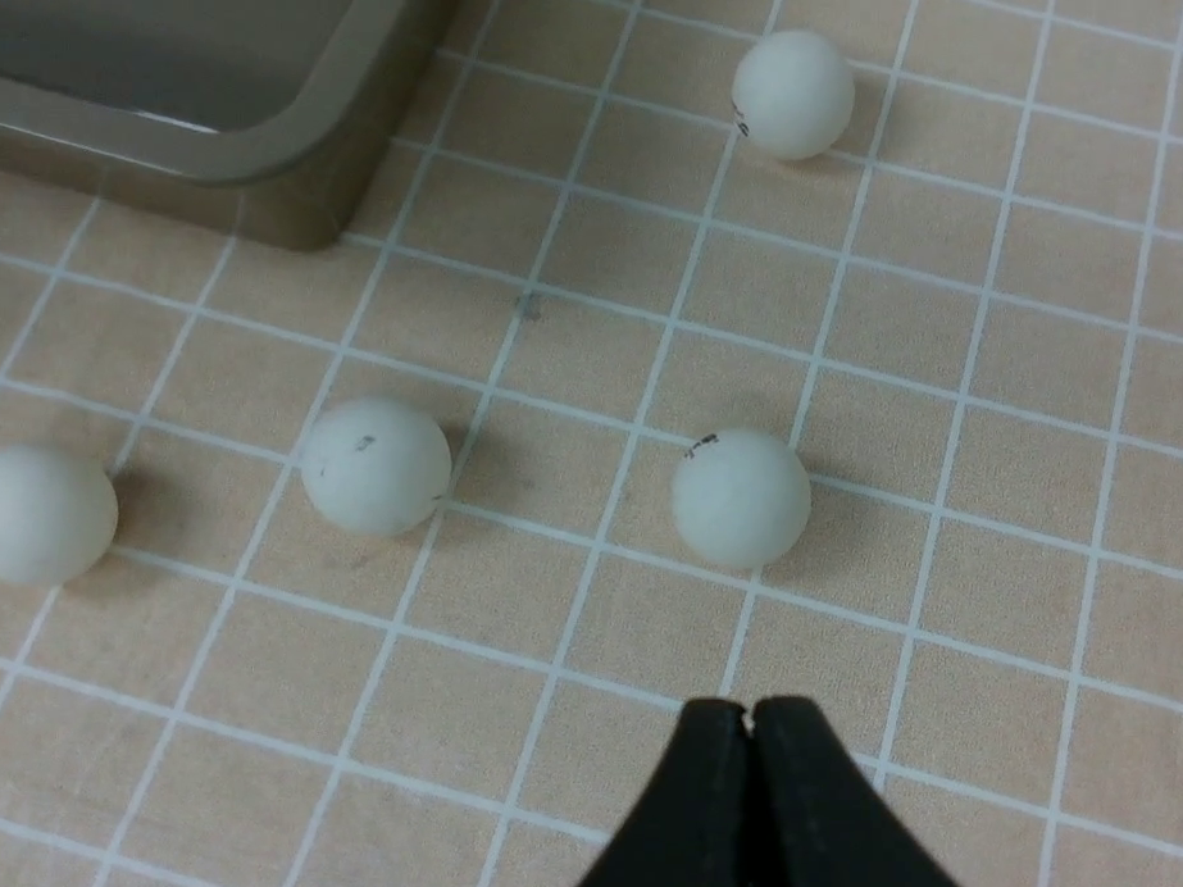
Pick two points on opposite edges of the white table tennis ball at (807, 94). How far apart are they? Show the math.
True span: about 3.9 cm
Endpoints: (732, 94), (854, 94)
Span in pixels = 854 - 732 = 122 px
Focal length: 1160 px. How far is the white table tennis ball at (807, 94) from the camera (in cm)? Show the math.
Distance = focal length * true span / span in pixels = 1160 * 3.9 / 122 = 37.1 cm
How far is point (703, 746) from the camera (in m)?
0.102
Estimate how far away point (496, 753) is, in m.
0.320
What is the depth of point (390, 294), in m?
0.372
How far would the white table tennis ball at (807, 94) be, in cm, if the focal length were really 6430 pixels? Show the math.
Distance = focal length * true span / span in pixels = 6430 * 3.9 / 122 = 205.5 cm
